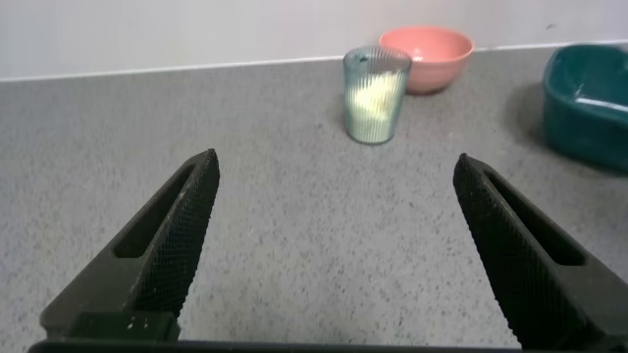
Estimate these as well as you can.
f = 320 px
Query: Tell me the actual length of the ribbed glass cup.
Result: About 5.1 inches.
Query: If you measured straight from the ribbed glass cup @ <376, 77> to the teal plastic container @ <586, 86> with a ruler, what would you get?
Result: About 13.9 inches.
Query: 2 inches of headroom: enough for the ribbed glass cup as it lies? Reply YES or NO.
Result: NO.
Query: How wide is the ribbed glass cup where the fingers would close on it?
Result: About 2.8 inches.
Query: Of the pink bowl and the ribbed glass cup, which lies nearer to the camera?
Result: The ribbed glass cup.
